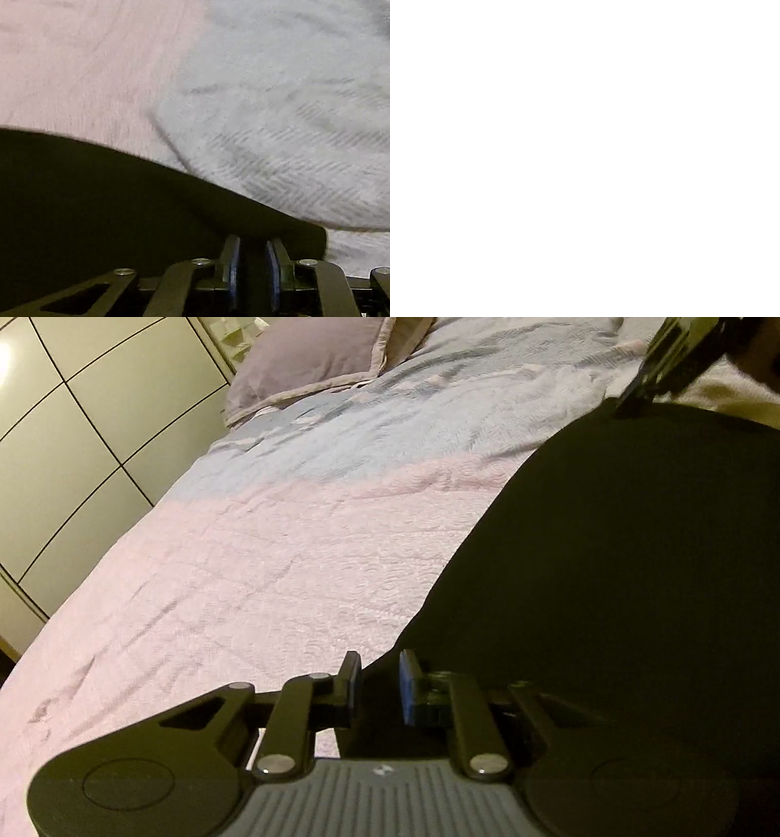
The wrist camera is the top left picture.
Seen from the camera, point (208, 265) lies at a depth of 9.8 cm.
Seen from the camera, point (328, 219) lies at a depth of 18.9 cm.
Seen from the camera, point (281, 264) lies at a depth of 10.1 cm.
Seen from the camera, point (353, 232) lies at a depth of 18.2 cm.
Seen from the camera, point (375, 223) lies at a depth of 18.0 cm.
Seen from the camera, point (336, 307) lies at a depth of 6.6 cm.
